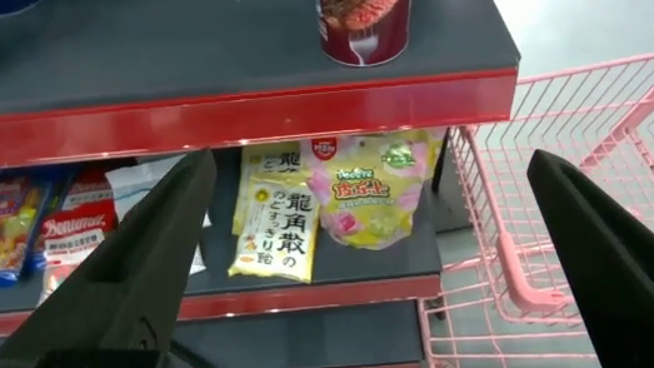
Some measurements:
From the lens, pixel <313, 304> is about 26.3 inches away.
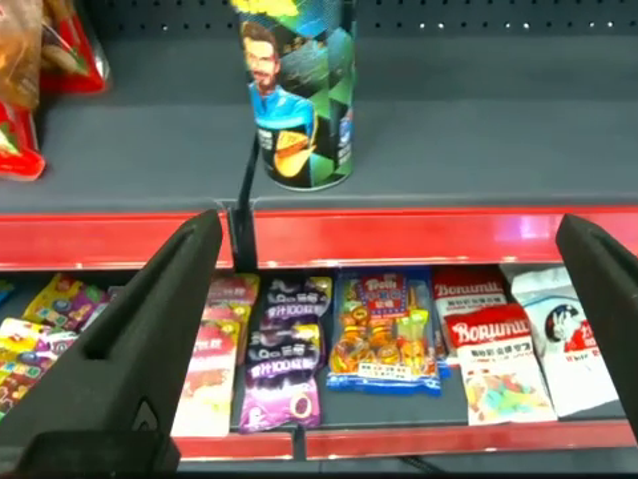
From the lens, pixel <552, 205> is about 11.6 inches away.
